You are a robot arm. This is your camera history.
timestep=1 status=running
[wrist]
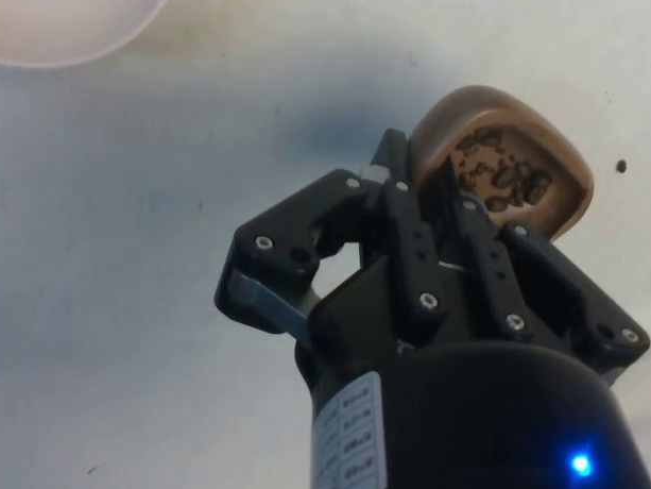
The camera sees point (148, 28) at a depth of 30.5 cm.
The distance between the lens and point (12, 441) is 45.7 cm.
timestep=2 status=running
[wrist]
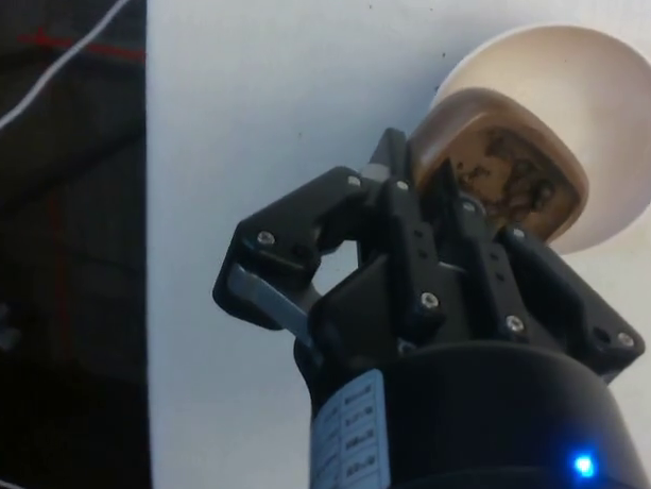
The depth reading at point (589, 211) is 34.7 cm.
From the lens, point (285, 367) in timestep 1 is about 45.1 cm away.
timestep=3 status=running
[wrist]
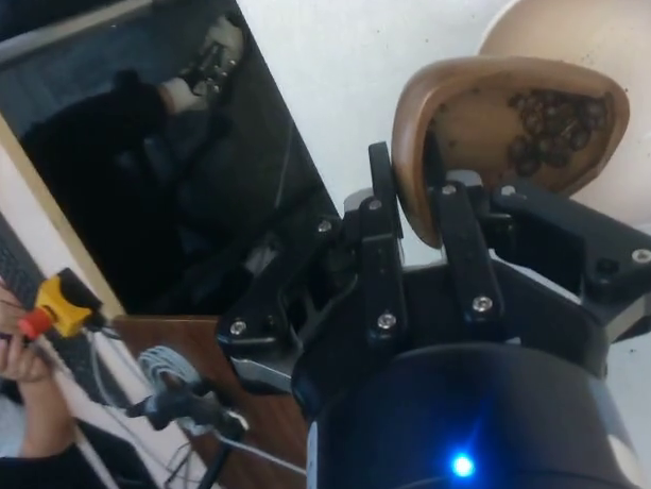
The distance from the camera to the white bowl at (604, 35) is 31.3 cm.
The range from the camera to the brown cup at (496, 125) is 24.0 cm.
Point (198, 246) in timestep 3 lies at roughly 180.7 cm from the camera.
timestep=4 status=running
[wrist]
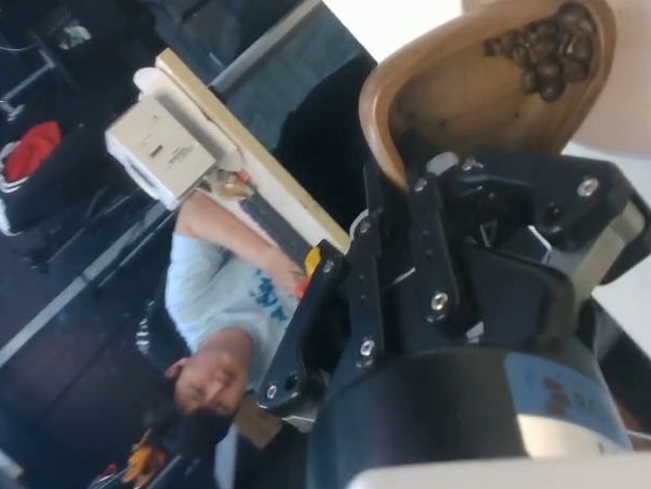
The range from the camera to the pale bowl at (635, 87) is 26.8 cm.
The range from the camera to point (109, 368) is 359.7 cm.
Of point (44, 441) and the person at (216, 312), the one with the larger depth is point (44, 441).
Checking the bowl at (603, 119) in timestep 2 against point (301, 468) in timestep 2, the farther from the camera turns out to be point (301, 468) in timestep 2.
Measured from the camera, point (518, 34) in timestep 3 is 31.3 cm away.
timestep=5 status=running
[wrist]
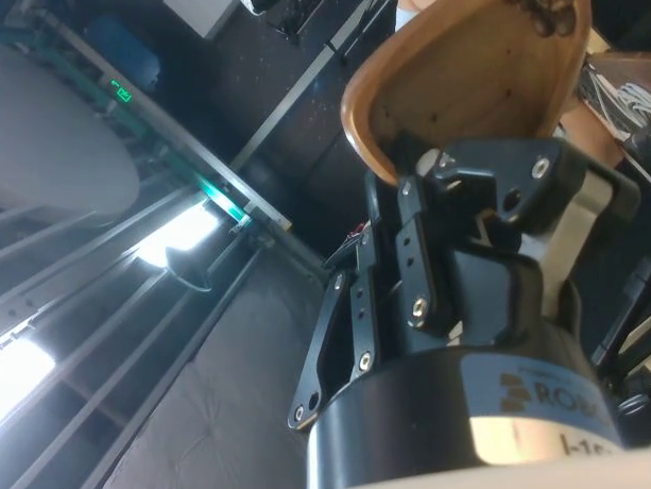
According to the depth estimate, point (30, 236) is 265.4 cm from the camera.
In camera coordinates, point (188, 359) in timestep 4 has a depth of 150.7 cm.
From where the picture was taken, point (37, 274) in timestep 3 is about 105.5 cm away.
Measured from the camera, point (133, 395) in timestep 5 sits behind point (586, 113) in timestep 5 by 104.3 cm.
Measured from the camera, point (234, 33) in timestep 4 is 135.2 cm away.
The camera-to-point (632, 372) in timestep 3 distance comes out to 41.0 cm.
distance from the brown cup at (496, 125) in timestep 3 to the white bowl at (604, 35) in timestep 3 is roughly 11.6 cm
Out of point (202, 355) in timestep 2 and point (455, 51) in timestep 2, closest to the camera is point (455, 51) in timestep 2.
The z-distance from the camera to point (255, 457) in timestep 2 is 51.8 cm.
